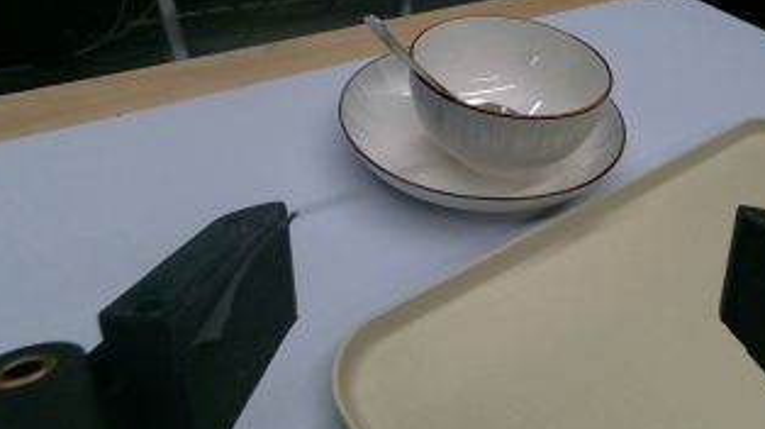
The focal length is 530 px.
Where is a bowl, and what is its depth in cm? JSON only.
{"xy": [505, 62], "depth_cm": 34.3}
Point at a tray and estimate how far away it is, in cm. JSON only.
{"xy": [556, 379], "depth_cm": 23.5}
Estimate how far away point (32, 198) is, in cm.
28.8
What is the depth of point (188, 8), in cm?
187.3
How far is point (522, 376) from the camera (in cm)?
23.4
